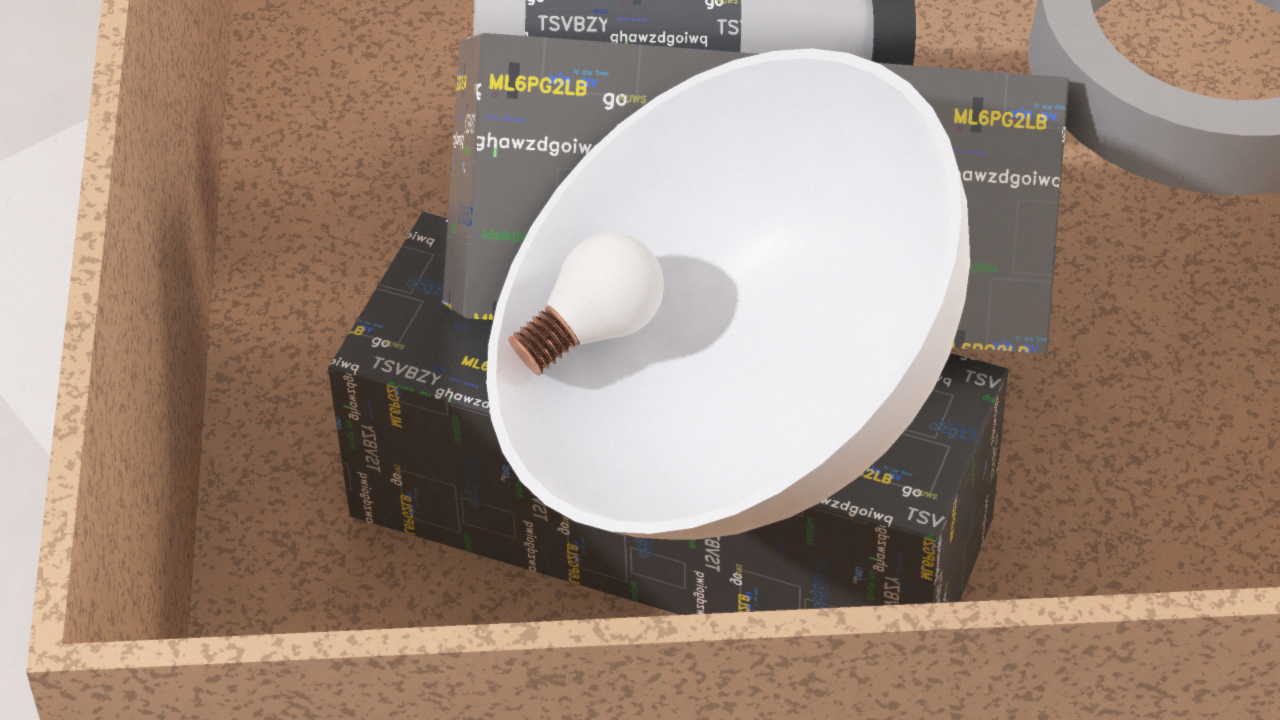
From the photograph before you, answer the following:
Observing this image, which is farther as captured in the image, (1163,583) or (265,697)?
(1163,583)

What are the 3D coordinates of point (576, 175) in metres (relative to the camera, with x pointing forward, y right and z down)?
(0.835, -0.017, -0.051)

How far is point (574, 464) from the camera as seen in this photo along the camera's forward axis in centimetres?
80.8

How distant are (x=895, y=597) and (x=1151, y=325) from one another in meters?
0.171

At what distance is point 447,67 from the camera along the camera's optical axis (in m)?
1.070

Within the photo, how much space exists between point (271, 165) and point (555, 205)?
0.230 meters

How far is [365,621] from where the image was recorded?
909 mm

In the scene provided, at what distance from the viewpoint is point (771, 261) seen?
839 millimetres

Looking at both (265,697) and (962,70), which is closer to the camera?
(265,697)

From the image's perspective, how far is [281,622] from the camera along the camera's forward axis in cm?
91.0

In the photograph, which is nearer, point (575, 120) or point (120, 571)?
point (120, 571)

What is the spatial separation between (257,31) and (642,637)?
450 mm

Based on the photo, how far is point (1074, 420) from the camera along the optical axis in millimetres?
956

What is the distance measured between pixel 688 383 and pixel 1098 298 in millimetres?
208

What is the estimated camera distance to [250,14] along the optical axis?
1091 mm

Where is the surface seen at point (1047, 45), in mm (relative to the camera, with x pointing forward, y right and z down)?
(883, 118, -91)

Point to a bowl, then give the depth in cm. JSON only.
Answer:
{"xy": [756, 304], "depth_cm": 83.6}

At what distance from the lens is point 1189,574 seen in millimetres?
915
